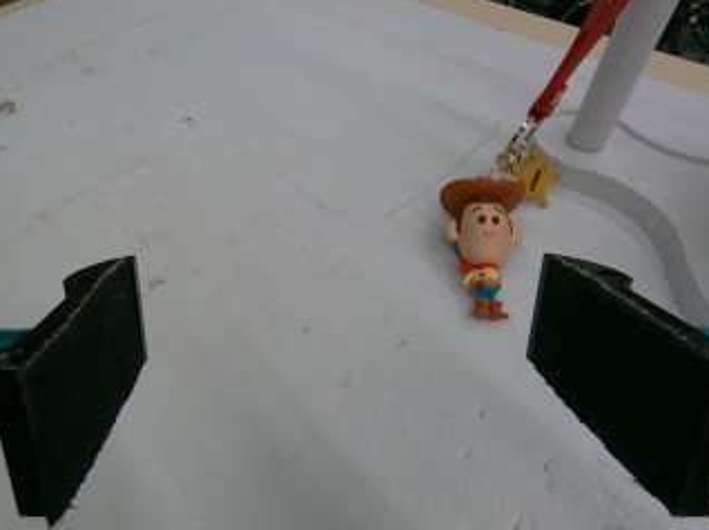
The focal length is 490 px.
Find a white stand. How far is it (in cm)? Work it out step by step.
Position in the image: (640, 23)
Edge pixels: (603, 60), (639, 78)
Apparent size = √((639 - 603)² + (78 - 60)²) = 40 px
Real size ≈ 1.9 cm
Depth = focal length × real size / apparent size = 490 × 1.9 / 40 = 23.3 cm
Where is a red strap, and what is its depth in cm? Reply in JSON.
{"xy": [591, 34], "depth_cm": 20.3}
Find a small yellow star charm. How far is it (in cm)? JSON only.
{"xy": [533, 172], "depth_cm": 25.6}
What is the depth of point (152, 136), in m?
0.33
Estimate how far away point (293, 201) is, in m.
0.28
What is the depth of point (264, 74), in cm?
37.1
